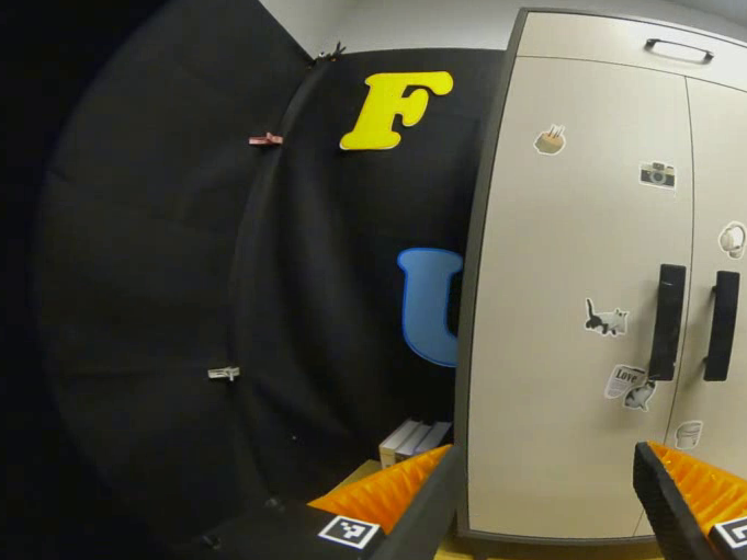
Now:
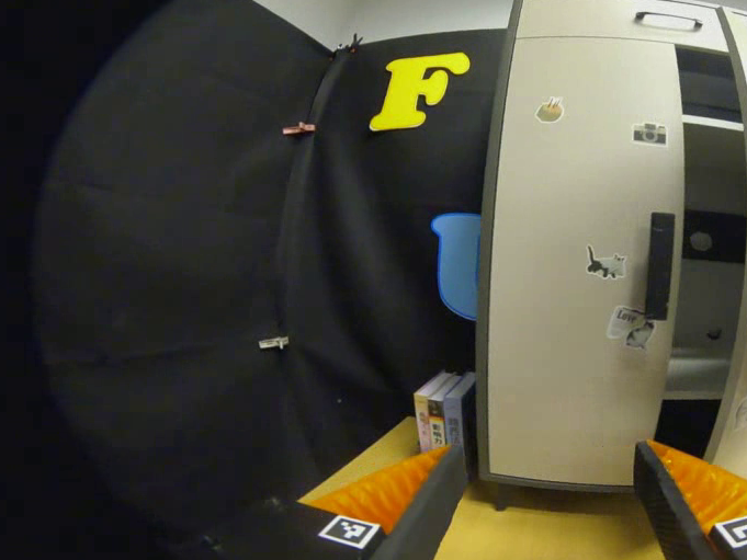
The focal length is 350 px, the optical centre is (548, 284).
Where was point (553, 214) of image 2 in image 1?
[549, 258]
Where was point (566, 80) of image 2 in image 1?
[569, 108]
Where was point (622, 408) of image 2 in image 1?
[615, 465]
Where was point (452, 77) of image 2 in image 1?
[433, 97]
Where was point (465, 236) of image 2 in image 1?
[434, 274]
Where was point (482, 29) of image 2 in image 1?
[472, 48]
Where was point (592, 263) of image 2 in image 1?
[591, 318]
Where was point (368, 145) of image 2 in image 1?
[336, 164]
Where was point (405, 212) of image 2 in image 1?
[370, 242]
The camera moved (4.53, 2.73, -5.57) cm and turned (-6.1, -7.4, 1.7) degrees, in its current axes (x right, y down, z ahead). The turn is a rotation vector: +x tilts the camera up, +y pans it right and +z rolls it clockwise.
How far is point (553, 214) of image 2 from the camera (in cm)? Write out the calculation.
Same point in image 1: (549, 258)
Lens distortion: too large to triangulate
Estimated depth ≈ 45.7 cm
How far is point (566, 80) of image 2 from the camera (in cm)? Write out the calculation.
Same point in image 1: (569, 108)
Lens distortion: too large to triangulate
Estimated depth ≈ 43.6 cm
